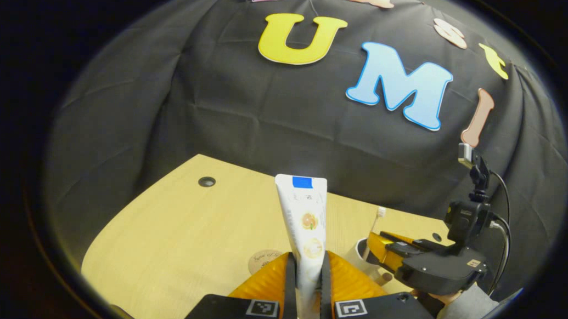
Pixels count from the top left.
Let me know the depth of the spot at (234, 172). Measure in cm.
66.5 cm
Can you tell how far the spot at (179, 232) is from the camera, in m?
0.343 m
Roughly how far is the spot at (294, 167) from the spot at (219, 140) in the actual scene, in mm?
386 mm
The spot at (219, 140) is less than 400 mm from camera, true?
no
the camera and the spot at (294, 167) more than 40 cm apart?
yes
